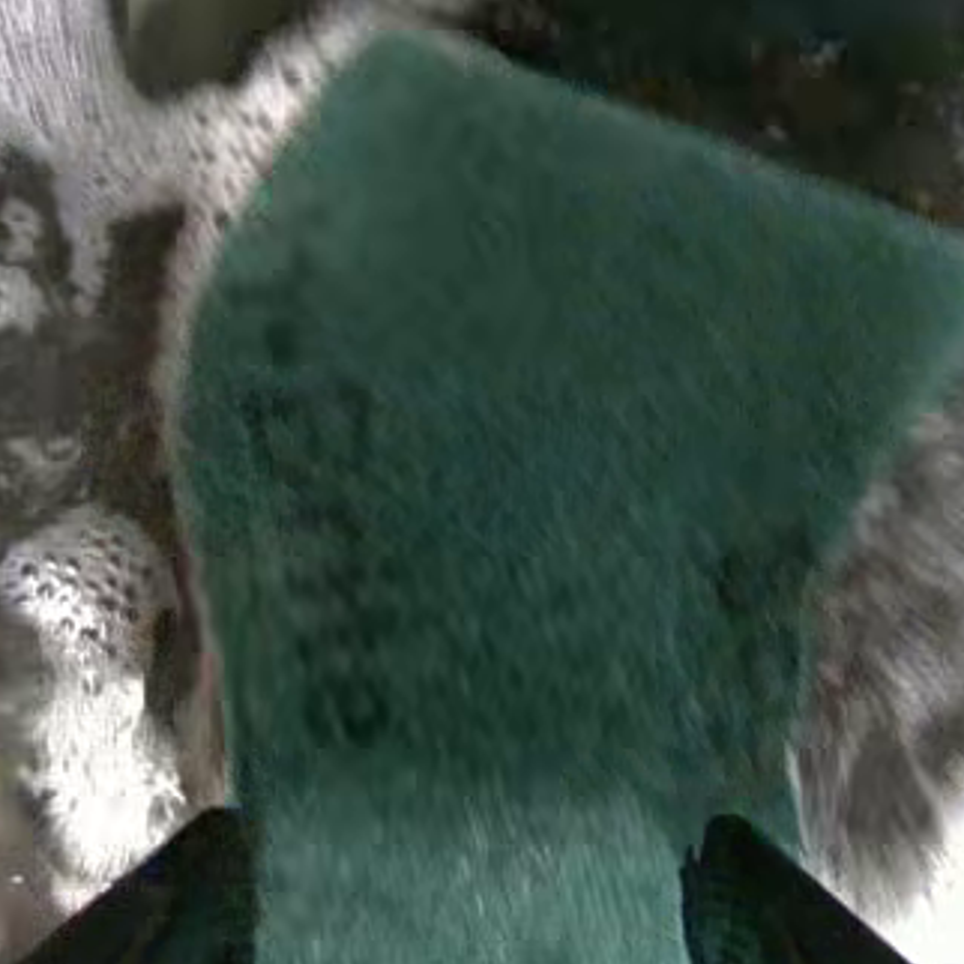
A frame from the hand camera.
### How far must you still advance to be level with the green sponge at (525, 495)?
approximately 0.020 metres

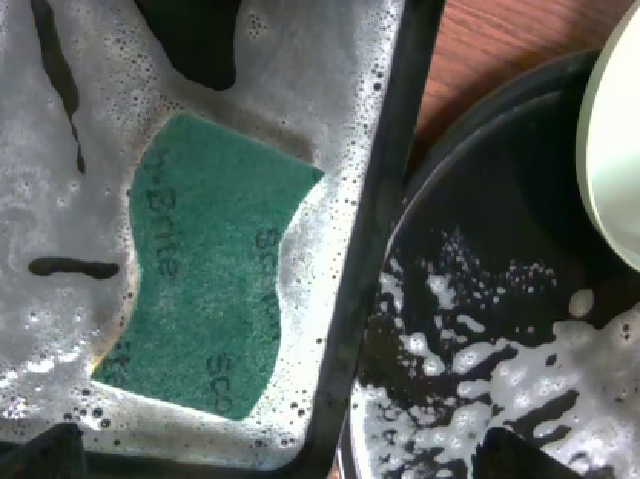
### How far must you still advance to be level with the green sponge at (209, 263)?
approximately 0.116 metres

